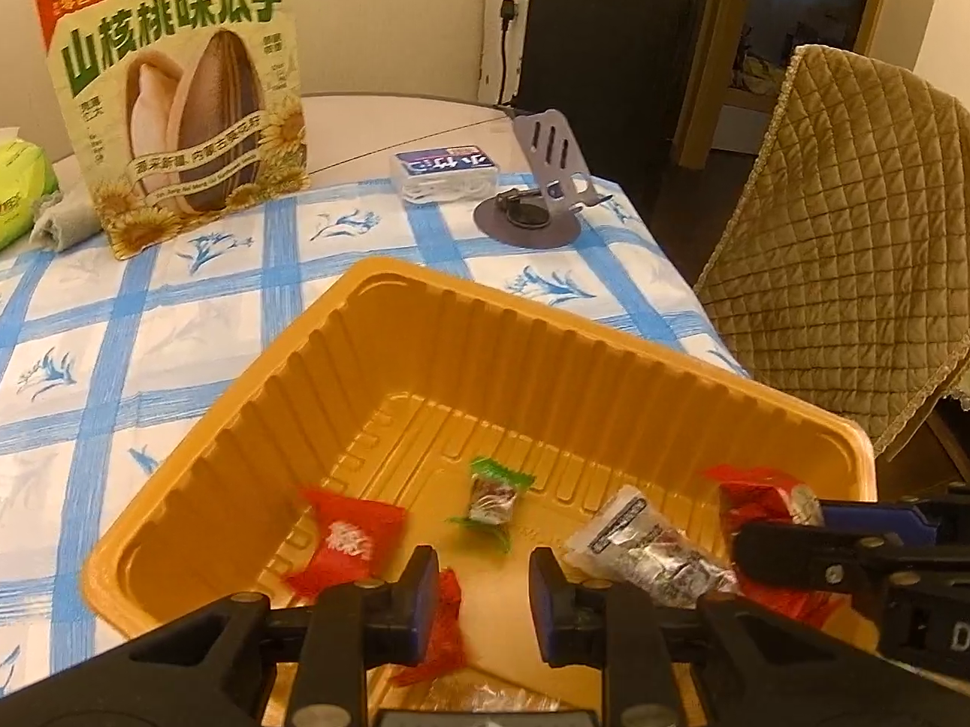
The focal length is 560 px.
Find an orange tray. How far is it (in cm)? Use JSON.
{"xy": [411, 372], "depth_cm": 30.1}
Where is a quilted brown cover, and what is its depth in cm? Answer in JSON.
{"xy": [886, 233], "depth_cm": 53.3}
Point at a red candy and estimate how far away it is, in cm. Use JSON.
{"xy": [361, 532], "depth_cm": 22.3}
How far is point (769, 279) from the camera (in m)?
0.73
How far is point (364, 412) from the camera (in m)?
0.29
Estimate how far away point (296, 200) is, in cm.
44.3
